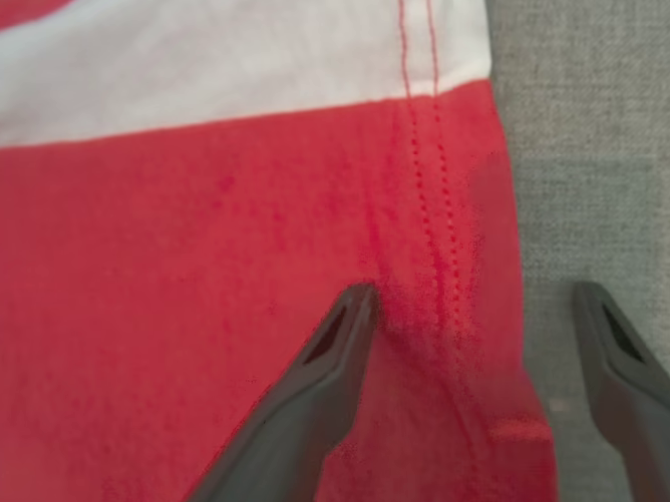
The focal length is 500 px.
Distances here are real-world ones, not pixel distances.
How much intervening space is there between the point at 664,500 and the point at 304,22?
0.355ft

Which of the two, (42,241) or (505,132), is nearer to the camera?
(505,132)

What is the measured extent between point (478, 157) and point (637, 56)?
3.9cm

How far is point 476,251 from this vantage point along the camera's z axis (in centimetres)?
9.9

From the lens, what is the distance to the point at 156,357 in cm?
12.4

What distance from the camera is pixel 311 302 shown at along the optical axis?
11.2 cm

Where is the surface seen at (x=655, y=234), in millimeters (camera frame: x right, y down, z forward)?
(64, -3, 89)

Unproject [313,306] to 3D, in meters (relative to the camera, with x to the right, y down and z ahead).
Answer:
(-0.004, 0.012, 0.112)

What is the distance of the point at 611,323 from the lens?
0.272ft

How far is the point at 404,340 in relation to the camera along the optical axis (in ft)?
0.342

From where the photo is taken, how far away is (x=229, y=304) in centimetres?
11.8

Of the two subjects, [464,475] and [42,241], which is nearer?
[464,475]

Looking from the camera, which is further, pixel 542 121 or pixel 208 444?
pixel 208 444

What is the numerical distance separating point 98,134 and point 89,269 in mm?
31

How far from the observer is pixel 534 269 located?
97 millimetres

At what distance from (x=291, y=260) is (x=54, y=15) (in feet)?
0.255

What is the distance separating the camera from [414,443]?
0.346ft

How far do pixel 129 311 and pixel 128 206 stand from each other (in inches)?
0.94

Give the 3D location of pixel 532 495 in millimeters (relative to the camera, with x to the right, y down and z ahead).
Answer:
(41, 52, 98)

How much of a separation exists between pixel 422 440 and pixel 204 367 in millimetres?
52

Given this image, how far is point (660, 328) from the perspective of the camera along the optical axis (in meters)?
0.089
